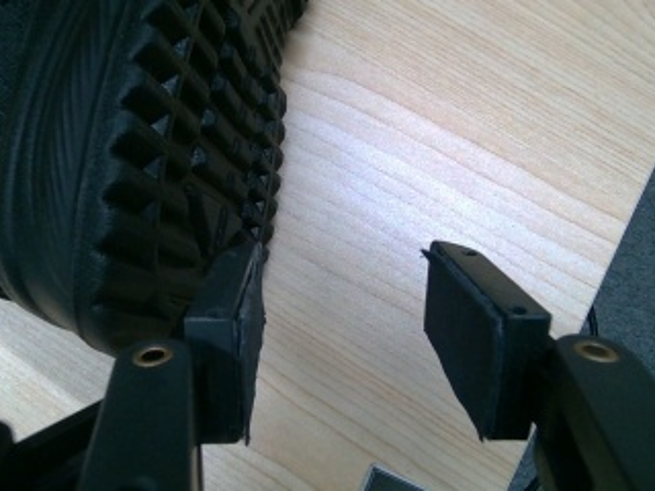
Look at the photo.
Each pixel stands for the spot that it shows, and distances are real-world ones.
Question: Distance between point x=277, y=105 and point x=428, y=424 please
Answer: 4.8 inches

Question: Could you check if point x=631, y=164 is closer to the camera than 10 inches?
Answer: yes

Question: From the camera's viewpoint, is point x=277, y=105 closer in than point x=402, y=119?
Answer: yes

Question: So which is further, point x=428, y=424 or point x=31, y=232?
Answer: point x=428, y=424

